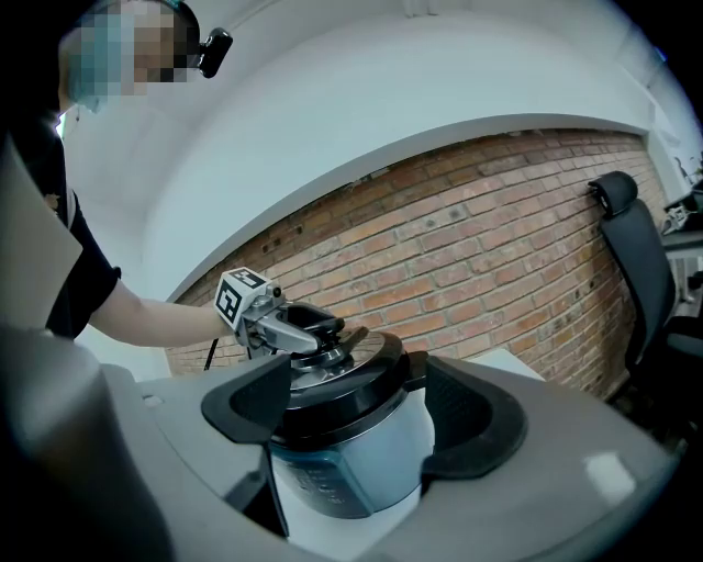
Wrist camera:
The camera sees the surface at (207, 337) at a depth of 205 mm.
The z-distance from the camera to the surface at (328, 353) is 214 mm.
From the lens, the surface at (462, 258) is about 450 mm away.
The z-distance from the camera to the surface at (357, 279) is 550 mm.
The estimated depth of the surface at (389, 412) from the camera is 142 mm.
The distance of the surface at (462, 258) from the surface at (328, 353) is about 465 mm.
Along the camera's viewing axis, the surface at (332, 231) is 581 mm out.
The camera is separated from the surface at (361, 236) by 547 mm.
